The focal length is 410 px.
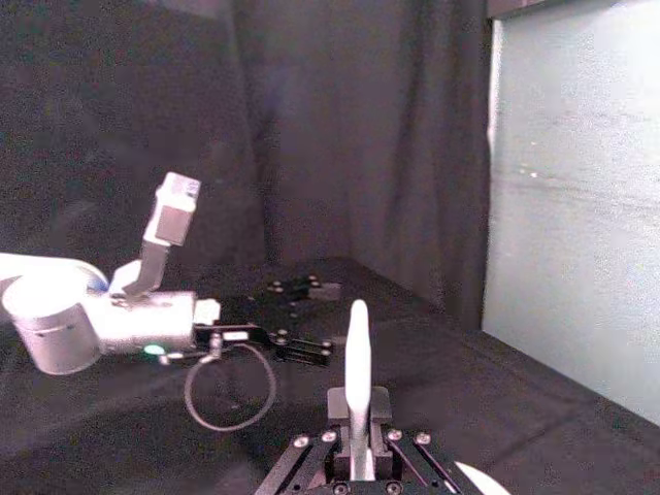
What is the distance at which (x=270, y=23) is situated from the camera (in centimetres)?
73.7

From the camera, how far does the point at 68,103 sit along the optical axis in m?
0.666

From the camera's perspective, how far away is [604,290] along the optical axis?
714mm

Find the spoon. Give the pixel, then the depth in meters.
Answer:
(357, 372), 0.146 meters

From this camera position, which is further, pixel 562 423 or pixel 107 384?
pixel 107 384

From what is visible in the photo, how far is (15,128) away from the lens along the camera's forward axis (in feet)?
2.143

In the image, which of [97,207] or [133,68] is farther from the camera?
[97,207]

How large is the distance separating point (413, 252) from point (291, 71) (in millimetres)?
472

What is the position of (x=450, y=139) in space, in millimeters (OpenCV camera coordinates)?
(254, -229, 855)

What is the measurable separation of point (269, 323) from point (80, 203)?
0.526 meters

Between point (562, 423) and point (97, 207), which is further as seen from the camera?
point (97, 207)

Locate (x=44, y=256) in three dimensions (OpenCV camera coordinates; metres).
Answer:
(-0.514, 0.014, 0.727)

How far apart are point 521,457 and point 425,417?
3.76 inches

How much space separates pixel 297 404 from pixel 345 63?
641mm

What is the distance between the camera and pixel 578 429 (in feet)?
1.298

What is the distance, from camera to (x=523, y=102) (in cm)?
78.8

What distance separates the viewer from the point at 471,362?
513 millimetres

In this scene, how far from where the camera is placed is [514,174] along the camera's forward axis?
2.747 feet
